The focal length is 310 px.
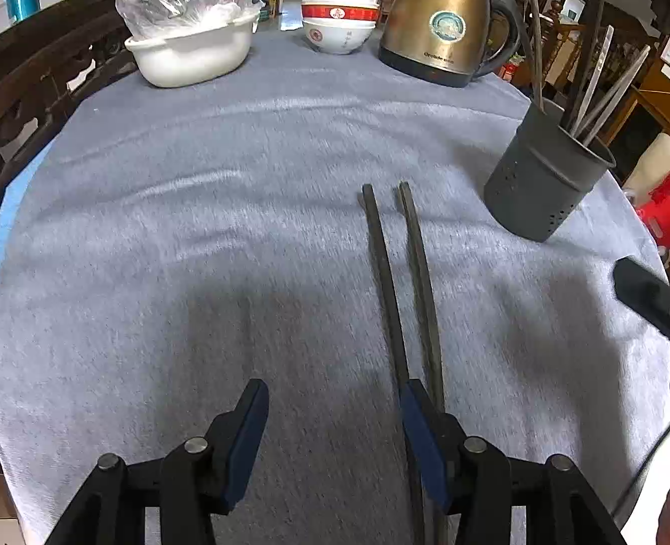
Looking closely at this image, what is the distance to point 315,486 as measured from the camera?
0.119 metres

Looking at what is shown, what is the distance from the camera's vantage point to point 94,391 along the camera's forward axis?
0.125 m

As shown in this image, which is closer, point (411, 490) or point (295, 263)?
point (411, 490)

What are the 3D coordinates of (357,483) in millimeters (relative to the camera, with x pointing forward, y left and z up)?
(122, -11, -100)

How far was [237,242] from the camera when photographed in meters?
0.186

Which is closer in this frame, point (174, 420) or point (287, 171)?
point (174, 420)

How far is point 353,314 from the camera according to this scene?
170 millimetres

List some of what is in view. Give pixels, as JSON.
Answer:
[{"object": "brass-coloured electric kettle", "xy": [439, 22]}, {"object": "plastic-covered white basin", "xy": [193, 53]}]

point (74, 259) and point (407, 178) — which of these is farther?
point (407, 178)

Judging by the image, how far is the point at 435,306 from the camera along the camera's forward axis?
17.9 cm

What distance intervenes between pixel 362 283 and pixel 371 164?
0.115 m

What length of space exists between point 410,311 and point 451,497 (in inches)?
4.87

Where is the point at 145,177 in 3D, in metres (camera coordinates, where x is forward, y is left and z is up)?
(0.213, 0.154, 0.083)

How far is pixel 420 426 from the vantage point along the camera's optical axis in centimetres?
8.6

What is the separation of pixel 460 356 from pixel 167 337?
0.545ft

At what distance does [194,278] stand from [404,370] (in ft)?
0.428

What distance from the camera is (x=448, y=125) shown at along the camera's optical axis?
12.07 inches

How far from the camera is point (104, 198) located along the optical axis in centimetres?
19.7
